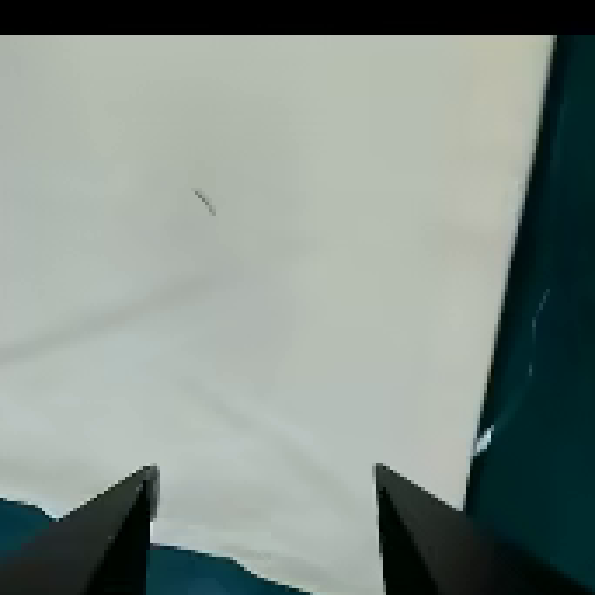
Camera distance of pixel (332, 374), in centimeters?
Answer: 28.6 centimeters
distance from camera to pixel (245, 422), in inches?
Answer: 11.8 inches
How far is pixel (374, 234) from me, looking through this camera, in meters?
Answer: 0.268 meters
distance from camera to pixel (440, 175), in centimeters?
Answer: 25.7 centimeters
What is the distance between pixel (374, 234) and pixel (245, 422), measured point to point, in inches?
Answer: 3.5 inches
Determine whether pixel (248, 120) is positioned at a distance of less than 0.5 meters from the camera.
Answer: yes
